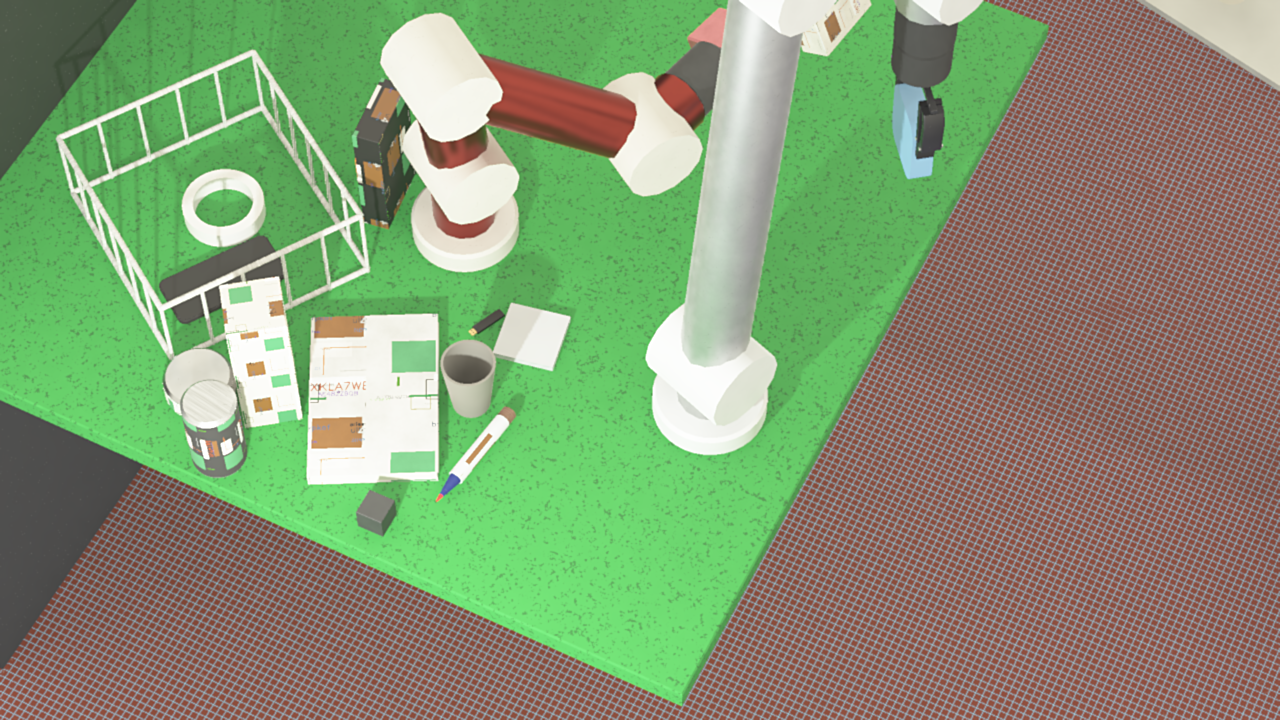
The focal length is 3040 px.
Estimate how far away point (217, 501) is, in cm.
460.3
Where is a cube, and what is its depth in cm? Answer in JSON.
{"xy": [376, 513], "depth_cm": 354.5}
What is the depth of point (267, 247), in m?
3.781
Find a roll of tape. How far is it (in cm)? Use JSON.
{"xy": [216, 184], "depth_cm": 382.8}
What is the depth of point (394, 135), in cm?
371.1
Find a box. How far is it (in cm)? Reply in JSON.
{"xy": [260, 351], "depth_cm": 351.7}
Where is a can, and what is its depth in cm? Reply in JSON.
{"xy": [213, 428], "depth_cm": 351.3}
